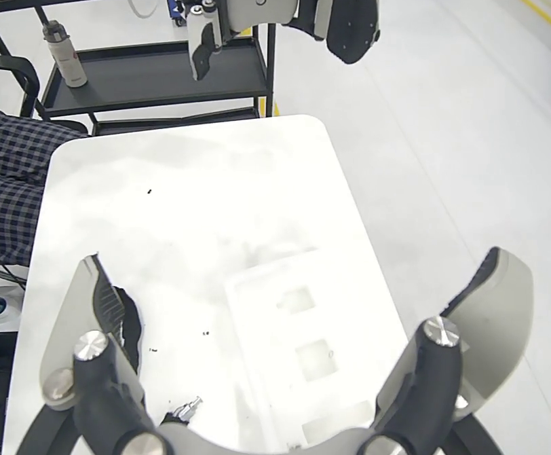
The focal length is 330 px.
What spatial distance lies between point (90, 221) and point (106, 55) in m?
0.986

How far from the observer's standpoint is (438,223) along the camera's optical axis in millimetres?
1336

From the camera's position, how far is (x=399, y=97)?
1.746 m

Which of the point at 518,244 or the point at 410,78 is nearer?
the point at 518,244

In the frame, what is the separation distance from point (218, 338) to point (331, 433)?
0.208 meters

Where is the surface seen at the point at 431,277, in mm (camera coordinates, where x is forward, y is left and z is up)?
(1206, -585, -186)

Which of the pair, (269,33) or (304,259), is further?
(269,33)

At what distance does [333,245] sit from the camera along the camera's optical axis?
1.883ft

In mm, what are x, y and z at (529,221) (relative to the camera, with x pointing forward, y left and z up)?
(1349, -1100, 28)

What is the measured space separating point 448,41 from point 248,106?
153.4cm

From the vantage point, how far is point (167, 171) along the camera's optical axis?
0.659 metres

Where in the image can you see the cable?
[131,320]

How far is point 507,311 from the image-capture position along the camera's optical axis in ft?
0.257

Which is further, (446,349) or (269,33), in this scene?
(269,33)

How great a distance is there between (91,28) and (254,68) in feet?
5.112

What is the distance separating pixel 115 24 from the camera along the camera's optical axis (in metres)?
2.048

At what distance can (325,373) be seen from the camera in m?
0.450

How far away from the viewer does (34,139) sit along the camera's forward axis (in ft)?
2.467

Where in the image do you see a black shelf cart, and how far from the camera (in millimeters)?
[151, 76], 1181 millimeters
